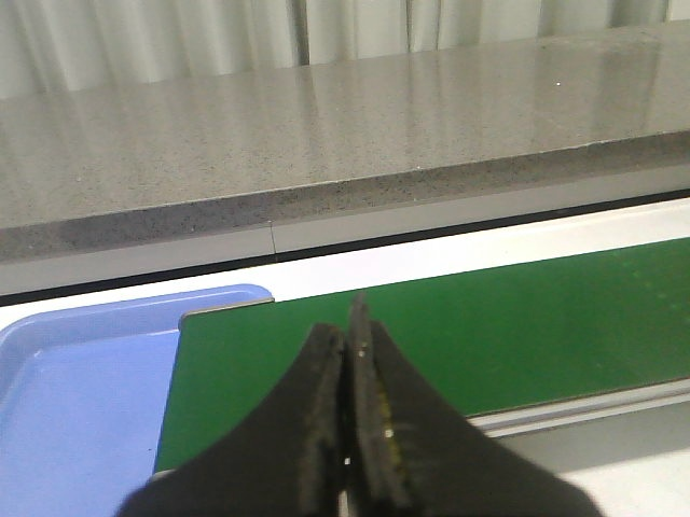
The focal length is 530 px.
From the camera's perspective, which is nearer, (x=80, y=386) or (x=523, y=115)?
(x=80, y=386)

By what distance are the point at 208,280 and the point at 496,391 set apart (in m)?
0.373

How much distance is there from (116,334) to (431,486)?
52.7 cm

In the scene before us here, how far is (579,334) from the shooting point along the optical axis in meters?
0.376

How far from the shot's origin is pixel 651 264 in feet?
1.408

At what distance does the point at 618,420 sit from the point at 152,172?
562 millimetres

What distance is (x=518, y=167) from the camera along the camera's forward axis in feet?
2.002

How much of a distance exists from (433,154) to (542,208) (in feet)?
0.503

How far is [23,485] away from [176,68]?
3.062 ft

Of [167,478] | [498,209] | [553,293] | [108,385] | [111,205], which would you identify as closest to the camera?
[167,478]

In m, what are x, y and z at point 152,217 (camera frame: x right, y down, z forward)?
(-0.211, -0.019, 0.579)

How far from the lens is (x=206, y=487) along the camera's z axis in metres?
0.062

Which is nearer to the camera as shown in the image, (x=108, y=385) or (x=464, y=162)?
(x=108, y=385)

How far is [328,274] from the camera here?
59.9cm

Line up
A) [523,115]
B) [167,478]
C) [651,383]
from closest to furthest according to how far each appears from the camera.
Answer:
[167,478]
[651,383]
[523,115]

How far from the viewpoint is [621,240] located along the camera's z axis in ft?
1.952

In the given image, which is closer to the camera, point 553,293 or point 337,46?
point 553,293

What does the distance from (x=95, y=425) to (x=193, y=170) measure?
0.329m

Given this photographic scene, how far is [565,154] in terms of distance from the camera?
24.00 inches

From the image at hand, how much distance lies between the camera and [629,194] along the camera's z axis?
664 millimetres

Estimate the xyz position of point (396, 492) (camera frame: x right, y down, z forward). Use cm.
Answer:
(0.6, 3.1, 6.4)

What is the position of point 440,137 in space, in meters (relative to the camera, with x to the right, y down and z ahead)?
(0.122, -0.126, 0.683)

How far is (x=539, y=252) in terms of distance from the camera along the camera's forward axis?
594 mm
